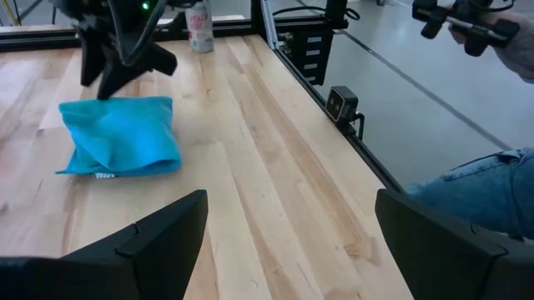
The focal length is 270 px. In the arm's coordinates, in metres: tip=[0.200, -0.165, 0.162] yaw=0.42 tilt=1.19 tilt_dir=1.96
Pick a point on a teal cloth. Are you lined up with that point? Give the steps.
Teal cloth: at (121, 133)
Spot straight below the gripper: below the image
Offset right in the image ≈ -0.186 m
Offset up in the image ≈ 0.197 m
Image right, in the arm's axes = (cos(yaw), sin(yaw)) = (cos(0.42), sin(0.42)) = (0.913, 0.408)
Image up, in the arm's axes = (-sin(yaw), cos(yaw)) = (-0.408, 0.913)
Move = offset right × image right + offset up × image up = -0.186 × (0.913, 0.408) + 0.197 × (-0.408, 0.913) = (-0.250, 0.104) m
Target = tip + move = (0.200, -0.165) + (-0.250, 0.104) = (-0.050, -0.061) m
Length of the move = √((-0.250)² + 0.104²) = 0.271 m
Lined up (within 0.02 m)? 0.271 ≥ 0.02, so no
